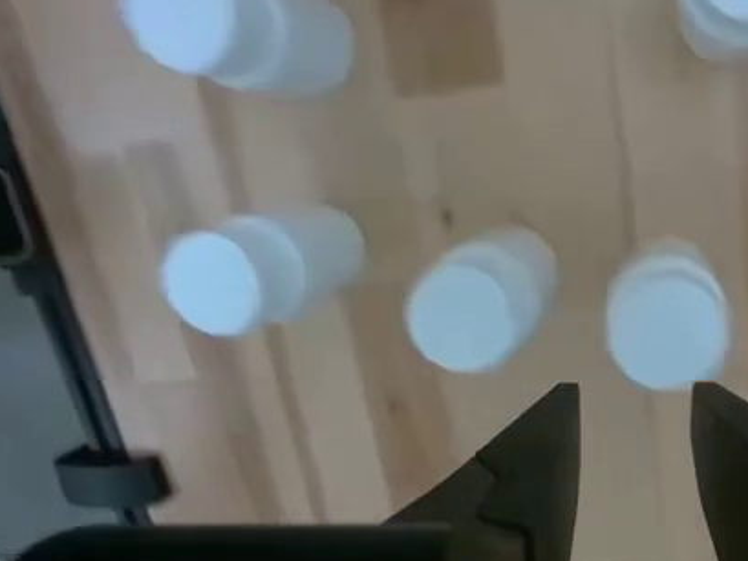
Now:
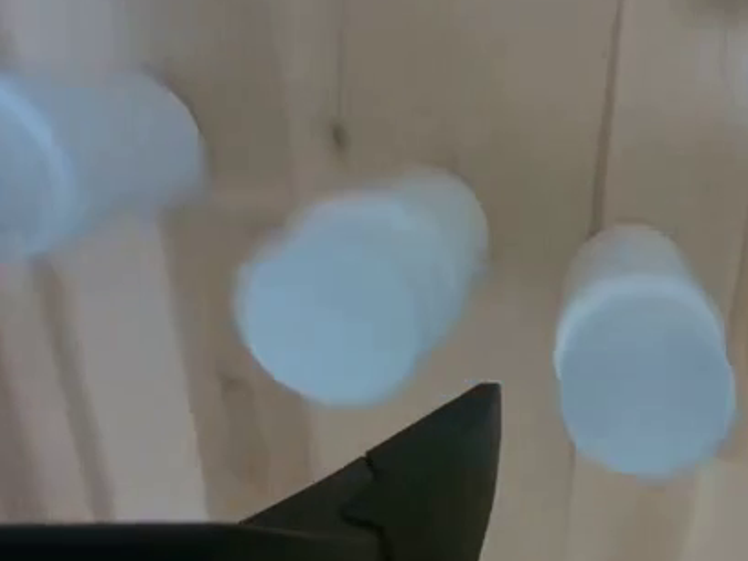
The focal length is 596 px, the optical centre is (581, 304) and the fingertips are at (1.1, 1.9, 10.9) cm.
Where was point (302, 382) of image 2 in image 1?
[448, 361]
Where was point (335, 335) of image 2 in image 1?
[466, 326]
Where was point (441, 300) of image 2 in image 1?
[526, 299]
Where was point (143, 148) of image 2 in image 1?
[332, 246]
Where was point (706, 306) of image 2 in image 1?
[716, 281]
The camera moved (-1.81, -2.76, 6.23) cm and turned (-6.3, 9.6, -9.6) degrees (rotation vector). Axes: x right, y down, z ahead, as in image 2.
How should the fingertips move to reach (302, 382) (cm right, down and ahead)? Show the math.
Same point in image 1: (448, 361)
Lens distortion: small
Without the rotation = (448, 361) rotated by (6.3, -9.6, 9.6) degrees = (336, 264)
Shift in y = 264 - 382 = -118 px
Pixels from centre = 264 - 304 = -40 px
Depth = (focal length · move down - pixels from centre · move ahead) / shift = (596 · (-2.76) - (-40) · 6.23) / (-118) = (-1644.96 - (-249.2)) / (-118) = -1395.76 / (-118) = 11.8 cm
Right of the camera = (x - centre x) · depth / focal length = (302 - 581) · 11.8 / 596 = -5.5 cm
Down from the camera = (y - centre y) · depth / focal length = (382 - 304) · 11.8 / 596 = 1.5 cm
Offset = (right, down, depth) - fingertips = (-5.5, 1.5, 11.8) - (1.1, 1.9, 10.9) = (-6.6, -0.4, 0.9) cm
Would closing now pinch that exact spot? no
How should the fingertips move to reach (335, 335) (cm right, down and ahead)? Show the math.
Same point in image 1: (466, 326)
Lens distortion: small
Without the rotation = (466, 326) rotated by (6.3, -9.6, 9.6) degrees = (361, 231)
Shift in y = 231 - 335 = -104 px
Pixels from centre = 231 - 304 = -73 px
Depth = (focal length · move down - pixels from centre · move ahead) / shift = (596 · (-2.76) - (-73) · 6.23) / (-104) = (-1644.96 - (-454.79)) / (-104) = -1190.17 / (-104) = 11.4 cm
Right of the camera = (x - centre x) · depth / focal length = (335 - 581) · 11.4 / 596 = -4.7 cm
Down from the camera = (y - centre y) · depth / focal length = (335 - 304) · 11.4 / 596 = 0.6 cm
Offset = (right, down, depth) - fingertips = (-4.7, 0.6, 11.4) - (1.1, 1.9, 10.9) = (-5.8, -1.3, 0.5) cm
Would closing now pinch that exact spot? no
